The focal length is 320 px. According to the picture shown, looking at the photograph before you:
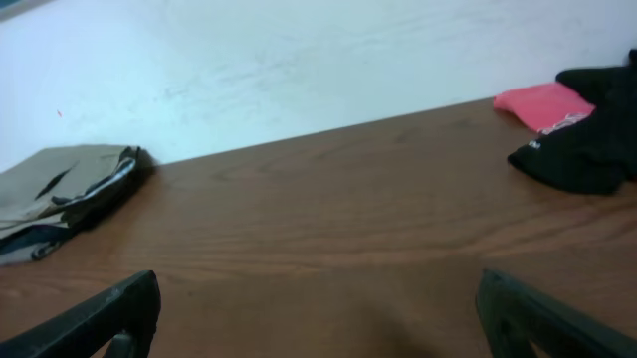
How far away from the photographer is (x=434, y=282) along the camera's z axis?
0.280 meters

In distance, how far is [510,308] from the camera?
0.252 feet

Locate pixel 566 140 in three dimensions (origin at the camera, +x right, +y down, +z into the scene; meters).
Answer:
(0.267, -0.039, 0.339)

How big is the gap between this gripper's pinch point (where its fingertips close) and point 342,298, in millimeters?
214

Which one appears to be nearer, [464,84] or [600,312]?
[600,312]

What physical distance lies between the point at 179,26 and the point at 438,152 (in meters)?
0.457

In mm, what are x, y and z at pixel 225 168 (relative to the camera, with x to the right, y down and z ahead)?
(-169, -17, 604)

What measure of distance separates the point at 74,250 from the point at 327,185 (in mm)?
425

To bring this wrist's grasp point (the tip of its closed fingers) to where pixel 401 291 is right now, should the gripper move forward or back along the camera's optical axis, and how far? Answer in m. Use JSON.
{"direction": "forward", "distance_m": 0.187}

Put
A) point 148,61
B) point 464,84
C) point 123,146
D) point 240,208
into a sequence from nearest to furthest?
point 240,208 → point 464,84 → point 148,61 → point 123,146

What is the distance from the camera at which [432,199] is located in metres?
0.374

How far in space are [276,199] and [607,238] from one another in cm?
36.4

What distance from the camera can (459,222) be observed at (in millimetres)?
332

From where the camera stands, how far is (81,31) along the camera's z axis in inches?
22.03

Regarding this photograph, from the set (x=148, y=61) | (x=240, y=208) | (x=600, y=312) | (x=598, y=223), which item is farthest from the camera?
(x=148, y=61)

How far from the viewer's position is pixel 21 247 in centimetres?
52.2

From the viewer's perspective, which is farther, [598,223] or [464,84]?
[464,84]

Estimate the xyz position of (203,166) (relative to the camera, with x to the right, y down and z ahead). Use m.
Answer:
(-0.223, -0.022, 0.643)

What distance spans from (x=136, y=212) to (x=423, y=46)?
1.812 feet

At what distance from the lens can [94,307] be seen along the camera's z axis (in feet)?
0.237

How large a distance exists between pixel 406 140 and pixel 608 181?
0.251m

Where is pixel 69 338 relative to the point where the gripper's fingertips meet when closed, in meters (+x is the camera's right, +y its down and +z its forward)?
(-0.049, -0.003, -0.031)

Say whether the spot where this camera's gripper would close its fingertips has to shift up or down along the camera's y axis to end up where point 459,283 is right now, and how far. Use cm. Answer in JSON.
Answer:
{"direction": "down", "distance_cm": 5.5}

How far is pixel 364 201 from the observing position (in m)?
0.407

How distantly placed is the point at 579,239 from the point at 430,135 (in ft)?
0.839

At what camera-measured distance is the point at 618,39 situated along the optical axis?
46.2 cm

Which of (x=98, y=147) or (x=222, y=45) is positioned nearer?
(x=222, y=45)
